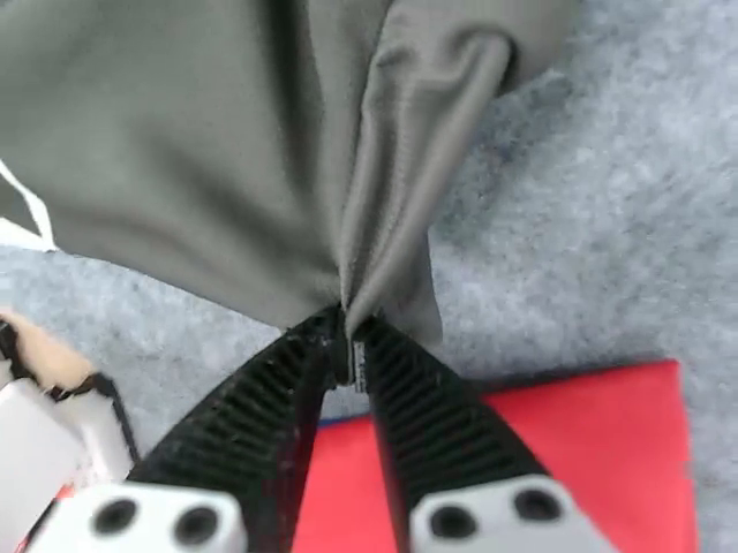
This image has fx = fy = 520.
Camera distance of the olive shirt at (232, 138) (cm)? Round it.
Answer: 15
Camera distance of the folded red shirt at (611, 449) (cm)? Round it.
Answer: 16
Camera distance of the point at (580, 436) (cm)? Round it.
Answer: 16
